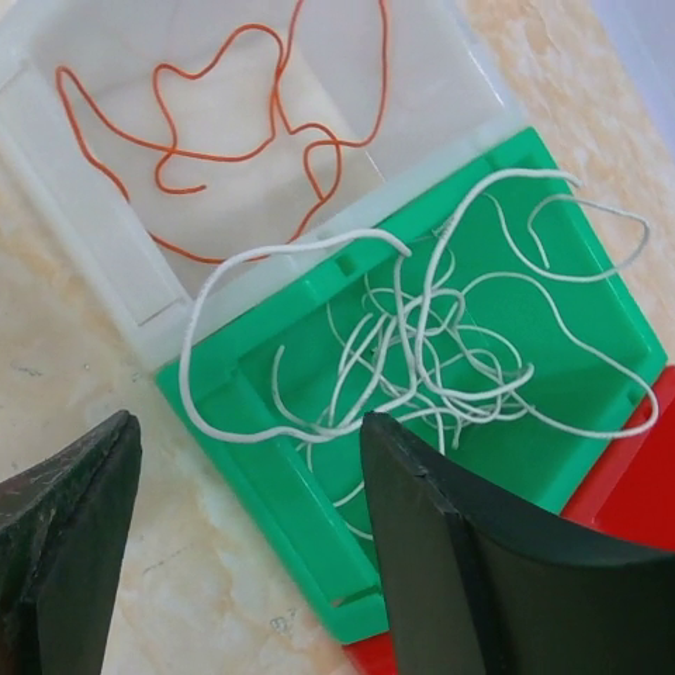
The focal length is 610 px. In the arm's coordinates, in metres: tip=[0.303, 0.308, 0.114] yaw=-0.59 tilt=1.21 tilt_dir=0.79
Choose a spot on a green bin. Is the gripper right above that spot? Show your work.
Green bin: pixel (305, 529)
Going straight down, the gripper lands at: (142, 461)
Error right in the picture ≈ 0.047 m
Error up in the picture ≈ -0.025 m
Picture right, in the arm's axes = (cos(yaw), sin(yaw)) = (cos(-0.59), sin(-0.59)) = (0.831, -0.556)
Picture up, in the arm's axes = (-sin(yaw), cos(yaw)) = (0.556, 0.831)
Move = error right × picture right + error up × picture up = 0.047 × (0.831, -0.556) + (-0.025) × (0.556, 0.831) = (0.025, -0.047) m
Goal = tip + move = (0.303, 0.308) + (0.025, -0.047) = (0.328, 0.261) m
Distance to move = √(0.025² + (-0.047)²) = 0.053 m
Lined up (within 0.02 m)? 0.053 ≥ 0.02, so no
